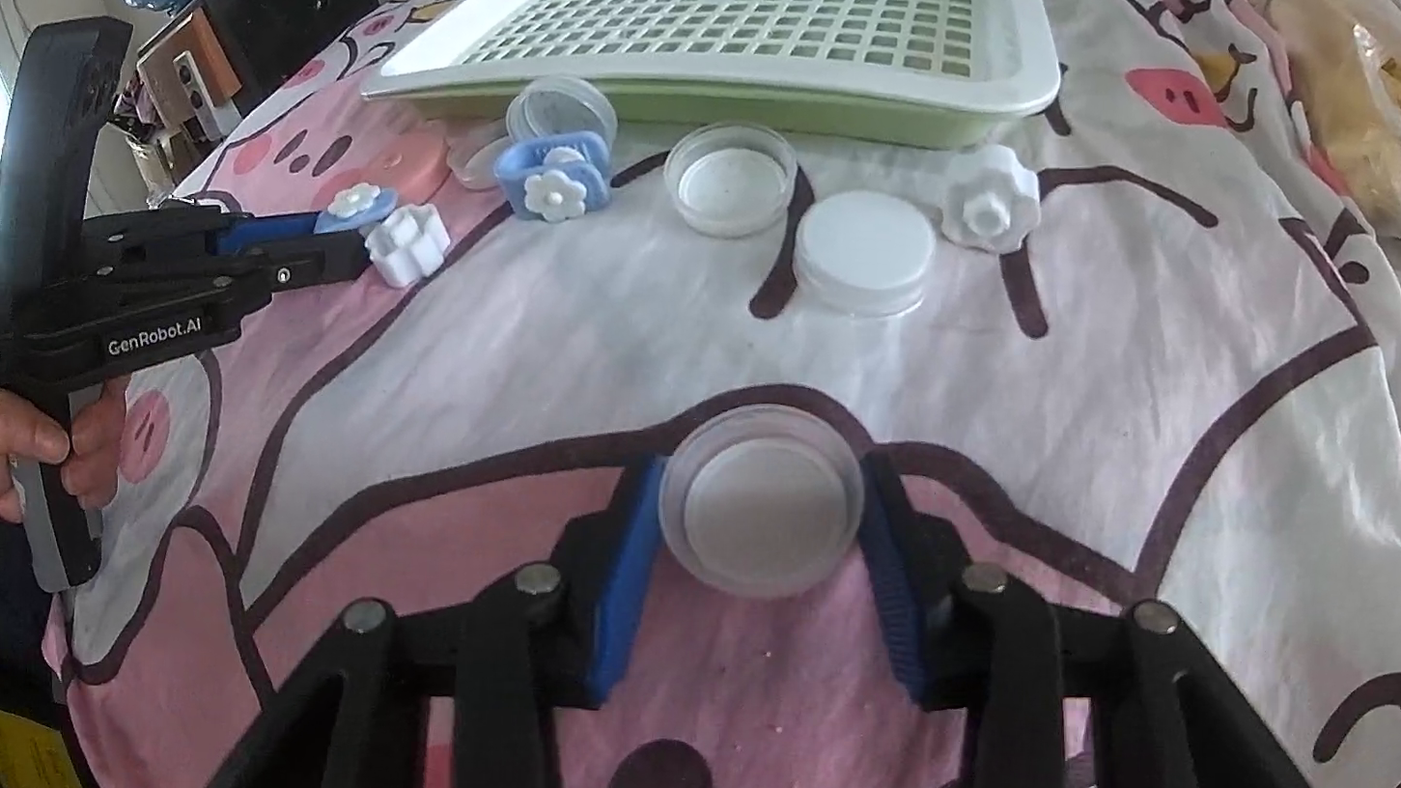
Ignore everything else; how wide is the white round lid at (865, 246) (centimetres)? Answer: 3.5
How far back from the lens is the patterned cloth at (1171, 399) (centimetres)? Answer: 12.3
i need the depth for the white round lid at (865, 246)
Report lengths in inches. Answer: 6.0
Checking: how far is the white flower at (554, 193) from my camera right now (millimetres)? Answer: 180
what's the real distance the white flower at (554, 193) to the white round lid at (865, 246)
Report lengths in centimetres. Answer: 9.9
